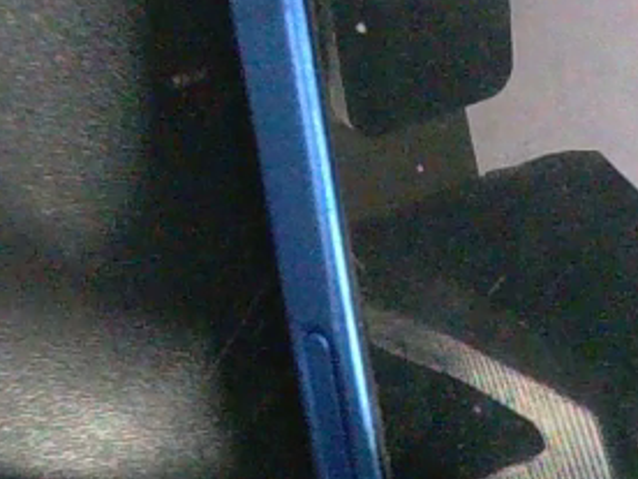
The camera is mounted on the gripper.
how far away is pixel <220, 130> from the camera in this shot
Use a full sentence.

The distance between the lens and pixel <220, 130> is 9.1 centimeters.

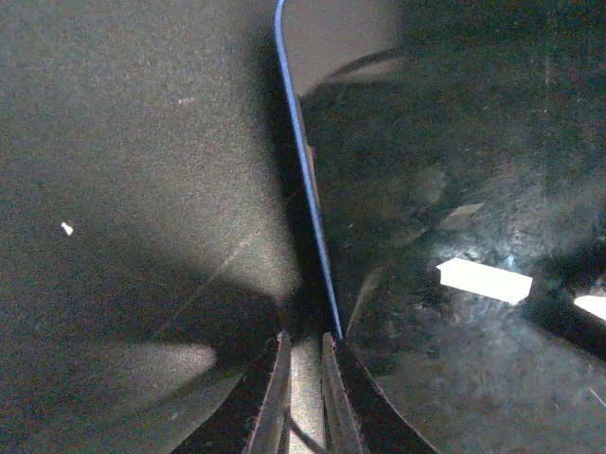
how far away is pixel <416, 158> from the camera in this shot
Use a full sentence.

The distance between the lens and pixel <416, 158> is 11.6 centimeters.

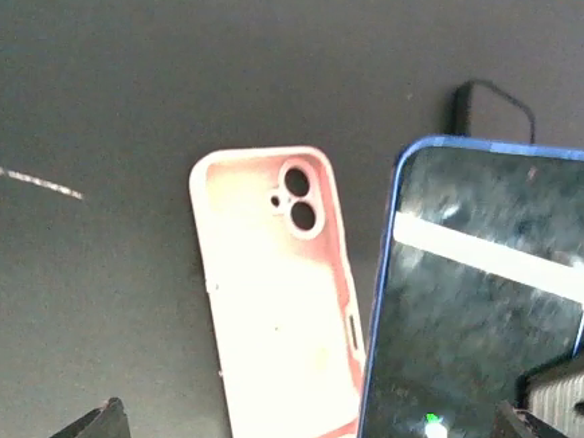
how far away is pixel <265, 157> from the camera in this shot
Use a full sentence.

The distance between the lens and pixel <265, 157> is 26.4 centimeters.

